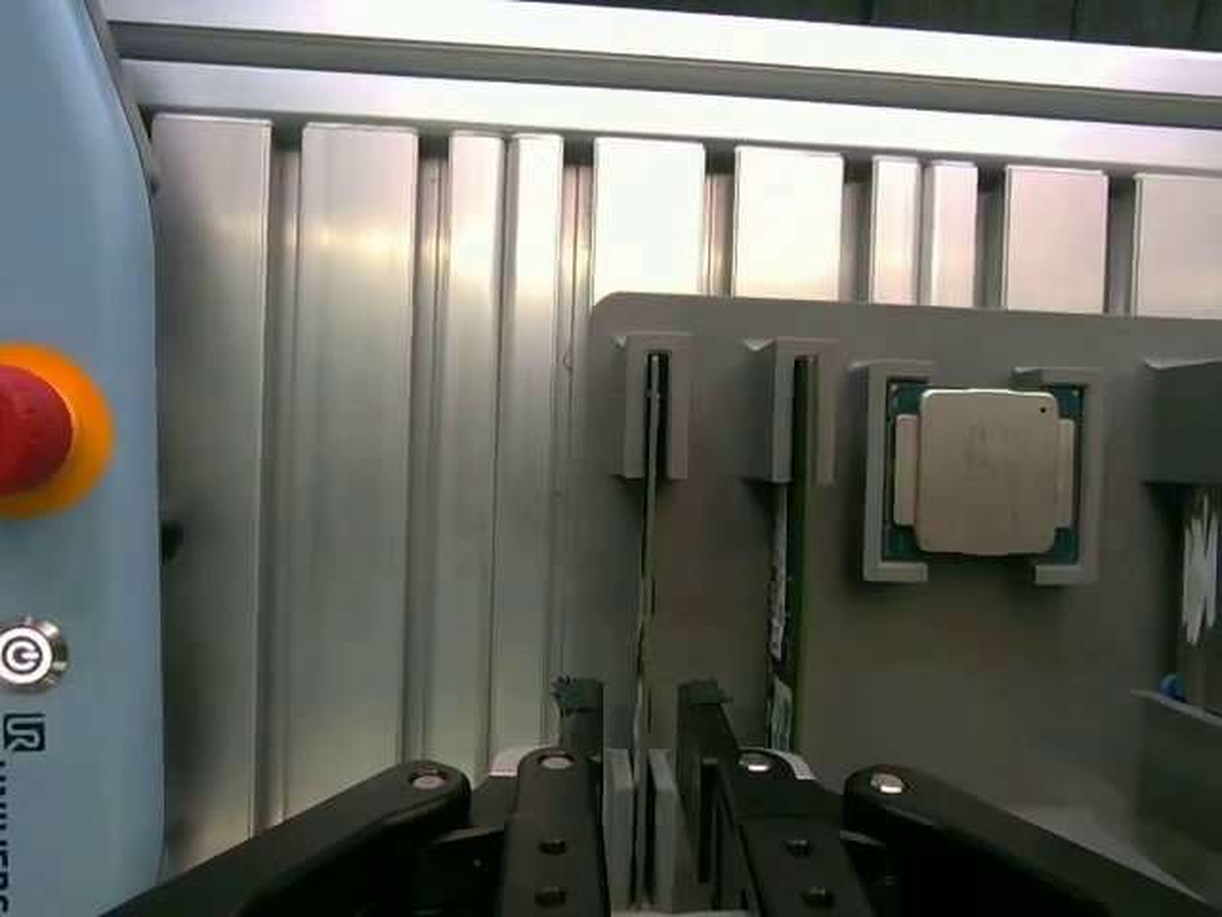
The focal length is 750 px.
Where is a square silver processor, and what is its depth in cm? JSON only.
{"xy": [986, 453], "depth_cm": 19.5}
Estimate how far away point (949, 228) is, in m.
0.22
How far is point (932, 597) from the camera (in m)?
0.21
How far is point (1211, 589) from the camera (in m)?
0.20
